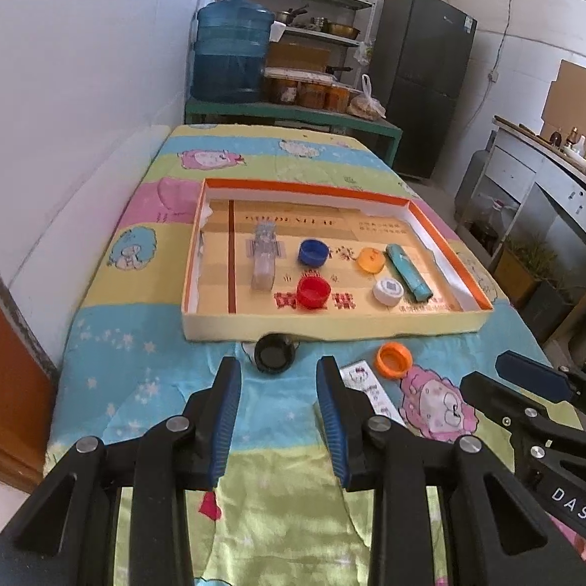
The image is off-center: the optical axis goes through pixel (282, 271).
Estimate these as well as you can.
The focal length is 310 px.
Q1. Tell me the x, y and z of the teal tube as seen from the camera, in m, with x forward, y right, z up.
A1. (0.314, 0.141, 0.015)

